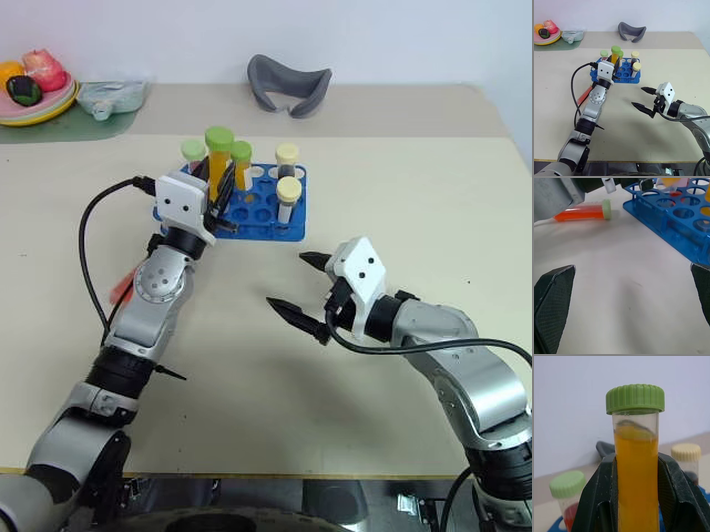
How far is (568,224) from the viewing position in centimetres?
28.7

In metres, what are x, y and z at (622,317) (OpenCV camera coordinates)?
(0.000, 0.051, 0.167)

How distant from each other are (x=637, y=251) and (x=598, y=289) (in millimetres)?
80

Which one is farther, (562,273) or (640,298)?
(640,298)

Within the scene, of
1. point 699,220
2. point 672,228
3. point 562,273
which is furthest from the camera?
point 672,228

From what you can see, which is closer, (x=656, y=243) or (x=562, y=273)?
(x=562, y=273)

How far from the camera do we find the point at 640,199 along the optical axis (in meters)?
0.258

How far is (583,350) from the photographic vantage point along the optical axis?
0.481ft

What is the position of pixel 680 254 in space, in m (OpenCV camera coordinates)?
(0.079, -0.015, 0.227)

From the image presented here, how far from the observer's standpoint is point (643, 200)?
0.828 ft

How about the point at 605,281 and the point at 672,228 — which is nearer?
the point at 605,281

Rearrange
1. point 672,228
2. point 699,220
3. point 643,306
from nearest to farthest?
point 643,306 < point 699,220 < point 672,228

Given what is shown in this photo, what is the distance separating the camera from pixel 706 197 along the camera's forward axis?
0.781 ft

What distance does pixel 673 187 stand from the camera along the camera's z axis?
0.261 meters

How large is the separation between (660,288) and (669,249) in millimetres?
71

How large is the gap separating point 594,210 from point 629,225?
0.066m

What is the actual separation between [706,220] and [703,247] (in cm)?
3.9

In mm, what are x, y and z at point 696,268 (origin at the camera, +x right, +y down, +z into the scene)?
(41, 2, 94)

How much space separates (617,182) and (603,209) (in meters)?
0.090

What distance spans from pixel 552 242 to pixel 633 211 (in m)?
0.150

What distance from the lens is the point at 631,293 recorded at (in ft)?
0.611

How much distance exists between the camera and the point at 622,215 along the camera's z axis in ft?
0.986

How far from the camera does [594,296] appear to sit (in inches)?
7.25
